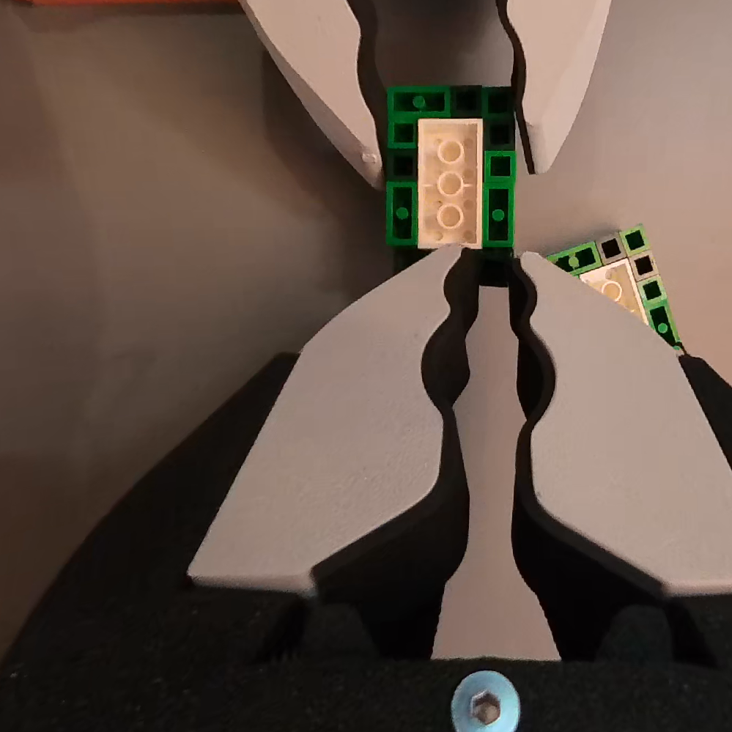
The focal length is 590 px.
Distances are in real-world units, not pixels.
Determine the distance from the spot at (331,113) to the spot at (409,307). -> 6 centimetres
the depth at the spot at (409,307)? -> 11 centimetres
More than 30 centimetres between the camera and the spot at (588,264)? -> no
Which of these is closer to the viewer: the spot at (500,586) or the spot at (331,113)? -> the spot at (331,113)
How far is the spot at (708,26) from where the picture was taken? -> 16 centimetres
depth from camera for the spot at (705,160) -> 17 centimetres
